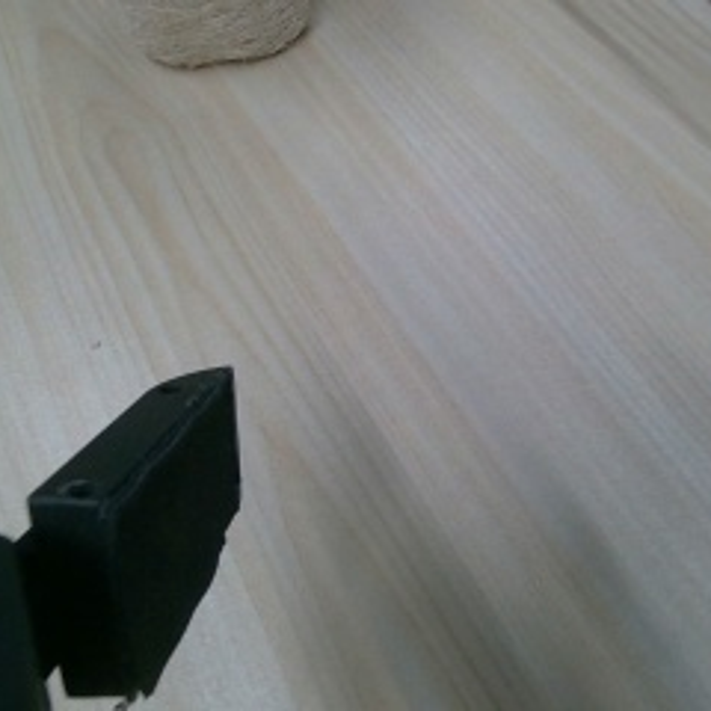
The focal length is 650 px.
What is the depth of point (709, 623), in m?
0.128
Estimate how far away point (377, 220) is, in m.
0.168
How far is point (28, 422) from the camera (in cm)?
15.0
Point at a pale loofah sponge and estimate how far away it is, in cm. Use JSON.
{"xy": [194, 34], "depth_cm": 19.7}
